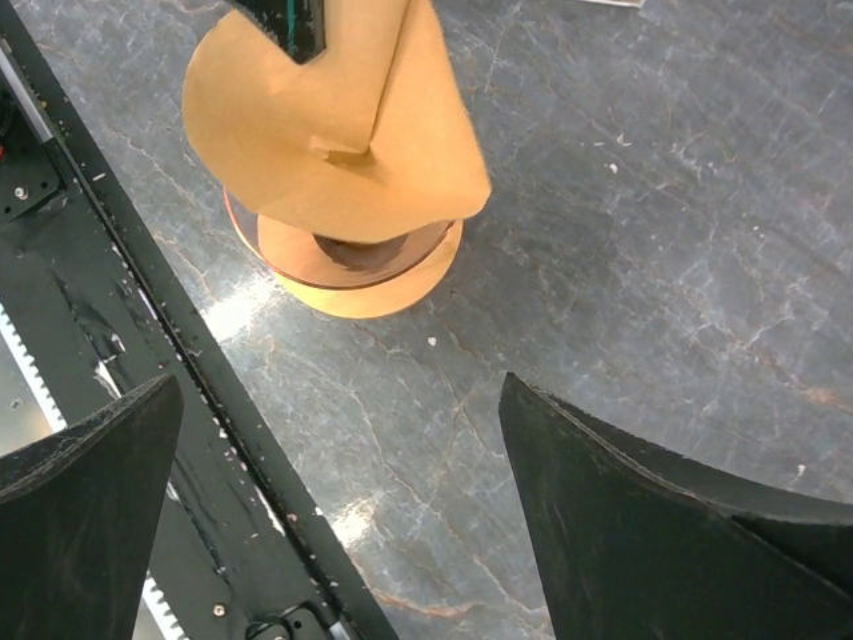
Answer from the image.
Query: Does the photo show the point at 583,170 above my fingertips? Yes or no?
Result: yes
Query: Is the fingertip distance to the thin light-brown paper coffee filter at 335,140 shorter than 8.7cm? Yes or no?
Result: no
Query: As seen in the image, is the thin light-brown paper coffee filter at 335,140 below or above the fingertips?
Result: above
